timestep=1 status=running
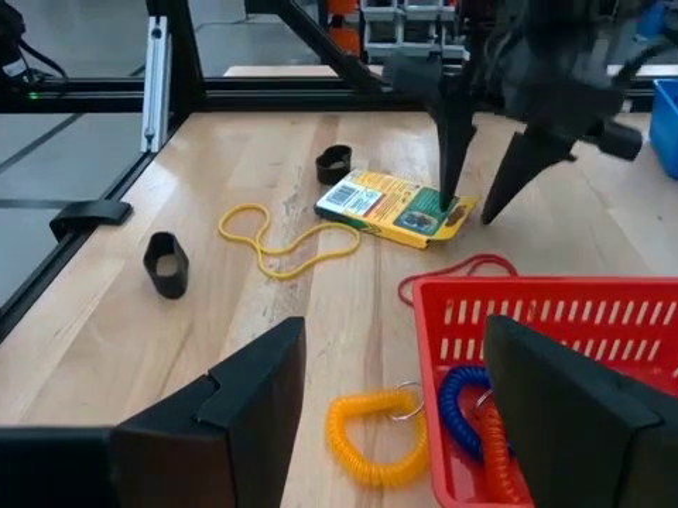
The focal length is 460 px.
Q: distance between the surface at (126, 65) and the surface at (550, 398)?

350.2 centimetres.

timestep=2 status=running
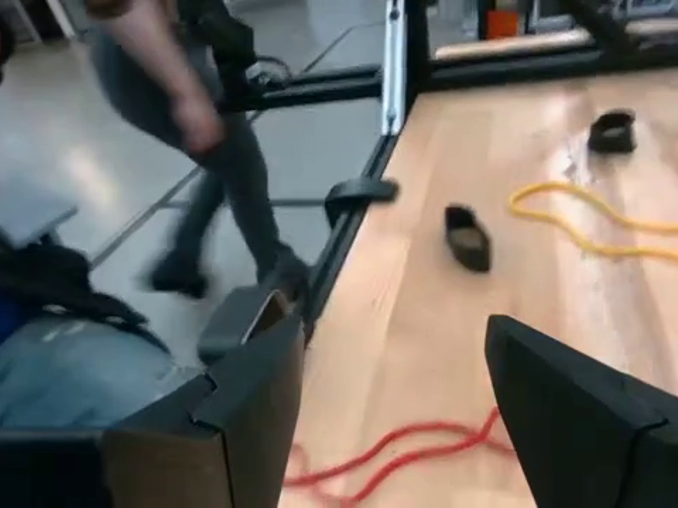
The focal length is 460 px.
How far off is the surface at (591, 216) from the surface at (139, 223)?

227.3 centimetres.

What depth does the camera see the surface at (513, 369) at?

9.0 centimetres.

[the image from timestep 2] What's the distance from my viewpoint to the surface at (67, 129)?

387.6 centimetres.

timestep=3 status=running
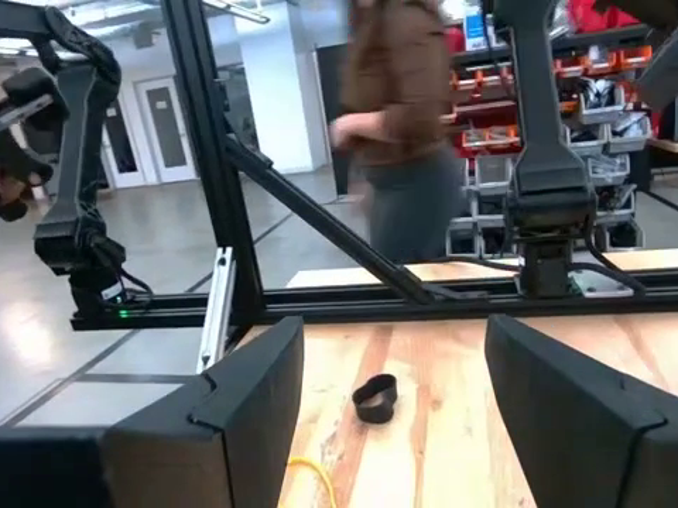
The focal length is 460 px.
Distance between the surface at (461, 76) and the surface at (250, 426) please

219.2 centimetres.

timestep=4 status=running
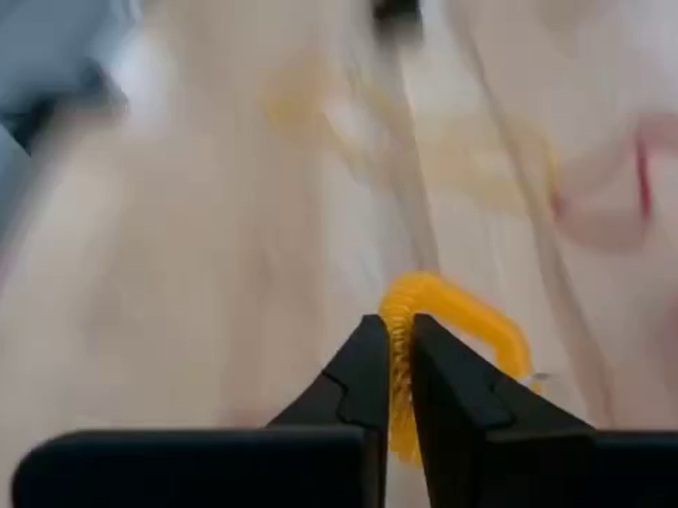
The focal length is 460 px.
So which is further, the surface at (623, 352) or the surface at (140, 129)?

The surface at (140, 129).

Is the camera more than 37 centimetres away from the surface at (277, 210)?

No.

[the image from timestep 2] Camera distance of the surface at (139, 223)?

226.2 centimetres.

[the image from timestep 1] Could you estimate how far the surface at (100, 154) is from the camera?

237.4 centimetres.

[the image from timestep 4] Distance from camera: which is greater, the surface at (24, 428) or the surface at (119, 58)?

The surface at (119, 58).

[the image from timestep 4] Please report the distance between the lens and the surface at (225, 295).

17.2 centimetres.

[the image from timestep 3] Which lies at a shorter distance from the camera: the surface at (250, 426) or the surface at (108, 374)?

The surface at (250, 426).

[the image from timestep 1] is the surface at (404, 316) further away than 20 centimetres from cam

Yes.

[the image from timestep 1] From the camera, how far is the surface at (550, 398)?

7.6 centimetres.

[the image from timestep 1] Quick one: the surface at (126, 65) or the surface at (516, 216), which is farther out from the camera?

The surface at (126, 65).

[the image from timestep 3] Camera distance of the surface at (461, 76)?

202.4 centimetres.

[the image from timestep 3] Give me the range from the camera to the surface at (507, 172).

200.7 centimetres.

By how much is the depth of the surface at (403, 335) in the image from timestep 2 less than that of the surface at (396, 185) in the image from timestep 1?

13.4 centimetres.

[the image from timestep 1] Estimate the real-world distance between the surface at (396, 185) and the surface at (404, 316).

14.6 centimetres.

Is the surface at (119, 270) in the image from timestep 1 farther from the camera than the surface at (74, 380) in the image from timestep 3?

No.

